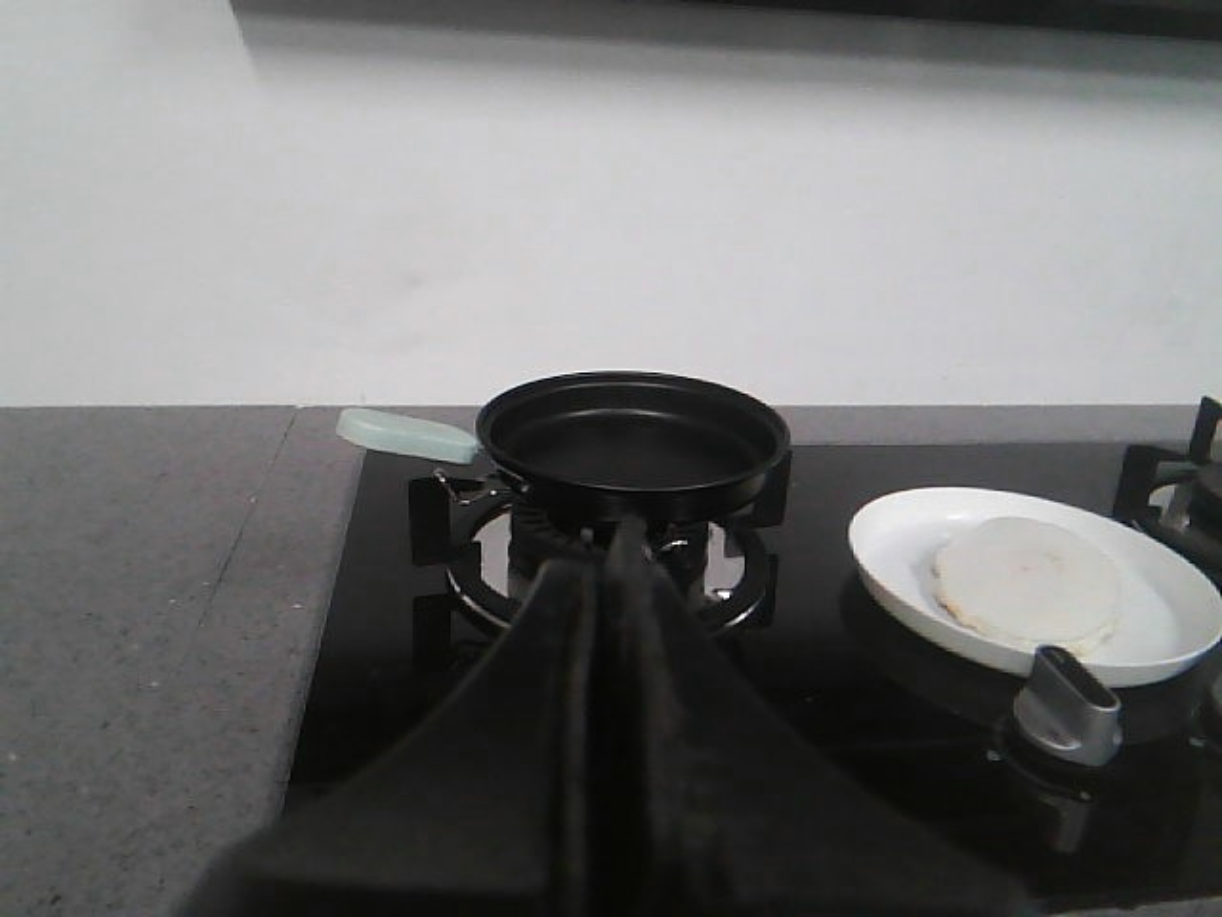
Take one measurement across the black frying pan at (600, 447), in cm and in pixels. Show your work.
Actual span: about 20.6 cm
Opposite edges: (371, 447), (787, 447)
Span in the image = 787 - 371 = 416 px
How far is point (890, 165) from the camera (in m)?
0.74
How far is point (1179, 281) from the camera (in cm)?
82.4
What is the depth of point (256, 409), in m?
0.73
